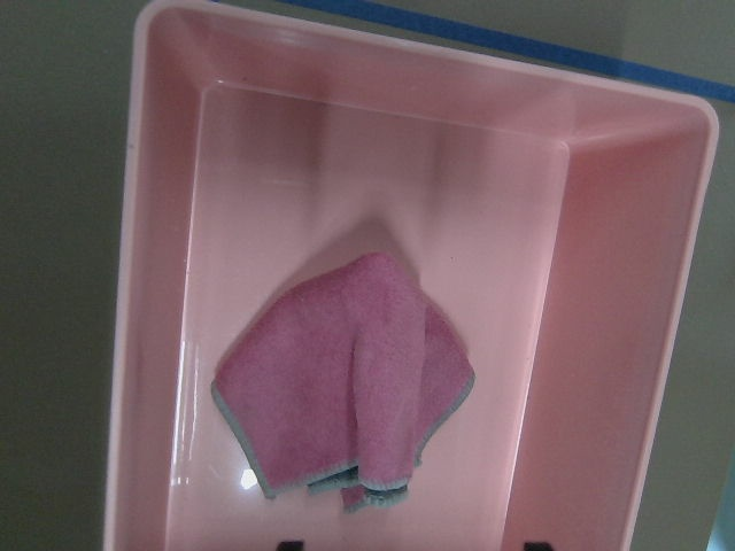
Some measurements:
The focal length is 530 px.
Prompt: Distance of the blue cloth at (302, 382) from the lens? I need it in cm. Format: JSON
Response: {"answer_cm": null}

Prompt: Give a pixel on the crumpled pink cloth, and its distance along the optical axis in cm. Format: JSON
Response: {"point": [351, 380], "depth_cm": 29.4}

